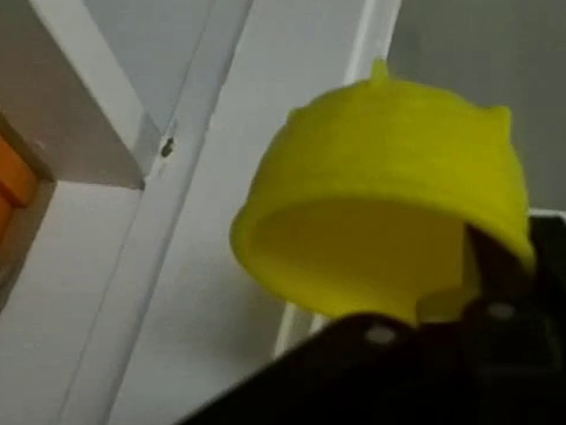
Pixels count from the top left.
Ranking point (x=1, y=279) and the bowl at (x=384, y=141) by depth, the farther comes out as point (x=1, y=279).
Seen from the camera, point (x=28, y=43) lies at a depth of 28.6 cm.
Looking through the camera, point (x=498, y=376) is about 10.3 cm away.
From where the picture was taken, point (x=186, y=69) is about 37.9 cm away.
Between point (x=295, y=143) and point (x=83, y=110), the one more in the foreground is point (x=295, y=143).
